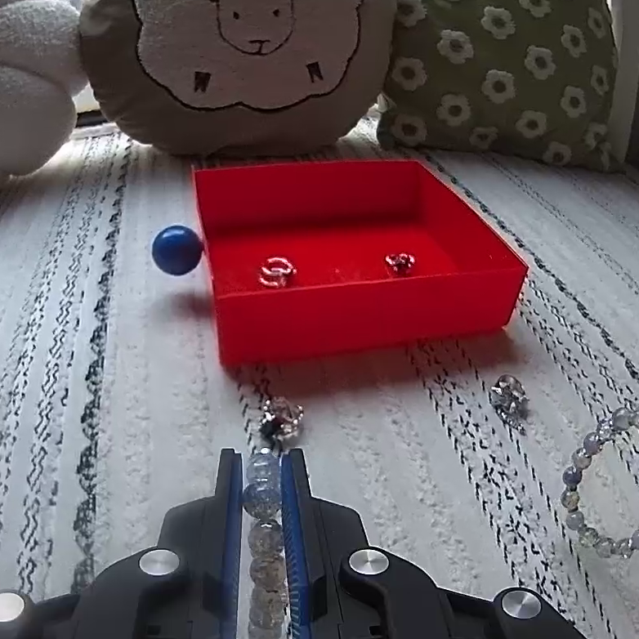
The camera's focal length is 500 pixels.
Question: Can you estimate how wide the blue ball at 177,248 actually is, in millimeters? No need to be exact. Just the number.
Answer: 34

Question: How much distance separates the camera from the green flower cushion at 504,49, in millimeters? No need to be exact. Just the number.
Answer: 491

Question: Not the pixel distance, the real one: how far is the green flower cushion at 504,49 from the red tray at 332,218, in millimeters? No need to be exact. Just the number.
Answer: 358

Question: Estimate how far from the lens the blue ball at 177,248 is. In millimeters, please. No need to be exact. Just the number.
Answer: 327

